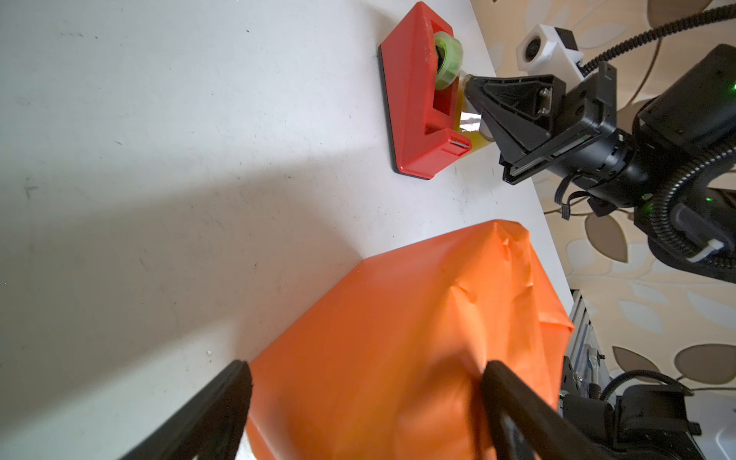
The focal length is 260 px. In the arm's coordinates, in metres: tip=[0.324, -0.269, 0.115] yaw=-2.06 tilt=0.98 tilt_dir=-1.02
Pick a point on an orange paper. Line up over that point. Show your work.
Orange paper: pixel (398, 338)
Going straight down, the gripper lands at: (365, 378)
Offset right in the image ≈ 0.010 m
Offset up in the image ≈ 0.012 m
Image right, in the arm's axes = (cos(yaw), sin(yaw)) = (cos(-2.06), sin(-2.06)) = (-0.470, -0.883)
Image up, in the arm's axes = (-sin(yaw), cos(yaw)) = (0.883, -0.470)
Move = offset right × image right + offset up × image up = 0.010 × (-0.470, -0.883) + 0.012 × (0.883, -0.470) = (0.006, -0.014) m
Target = tip + move = (0.324, -0.269) + (0.006, -0.014) = (0.330, -0.283) m
Distance to move = √(0.006² + (-0.014)²) = 0.015 m
Lined up to begin with (within 0.02 m)? 0.015 < 0.02, so yes
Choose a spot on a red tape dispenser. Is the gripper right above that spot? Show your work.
Red tape dispenser: pixel (414, 104)
Going straight down, the gripper lands at: (365, 378)
Offset right in the image ≈ 0.102 m
Offset up in the image ≈ 0.215 m
Image right, in the arm's axes = (cos(yaw), sin(yaw)) = (cos(-2.06), sin(-2.06)) = (-0.470, -0.883)
Image up, in the arm's axes = (-sin(yaw), cos(yaw)) = (0.883, -0.470)
Move = offset right × image right + offset up × image up = 0.102 × (-0.470, -0.883) + 0.215 × (0.883, -0.470) = (0.142, -0.191) m
Target = tip + move = (0.324, -0.269) + (0.142, -0.191) = (0.466, -0.460) m
Distance to move = √(0.142² + (-0.191)²) = 0.238 m
Lined up (within 0.02 m)? 0.238 ≥ 0.02, so no
